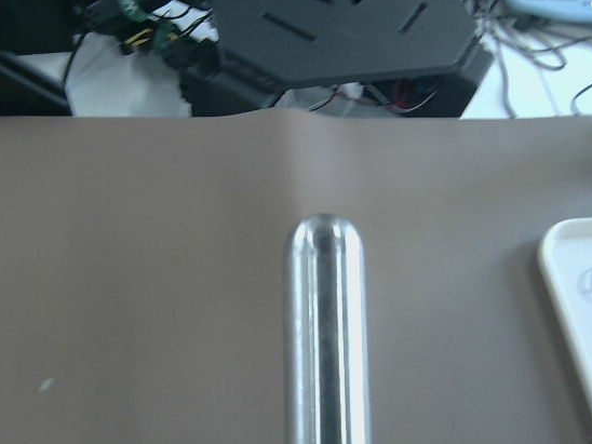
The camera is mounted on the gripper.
depth of the spot at pixel (547, 52): 0.66 meters
lens-to-spot at pixel (36, 253) distance: 0.33 meters
the spot at pixel (540, 10) distance from lens: 0.66 meters
greater camera distance (the spot at pixel (479, 4), the spot at pixel (589, 260)): The spot at pixel (479, 4)
the spot at pixel (307, 134) depth from viewpoint: 0.40 meters
the spot at pixel (169, 279) z-depth: 0.33 meters
the spot at pixel (540, 10) / the spot at pixel (479, 4) distance: 0.08 meters
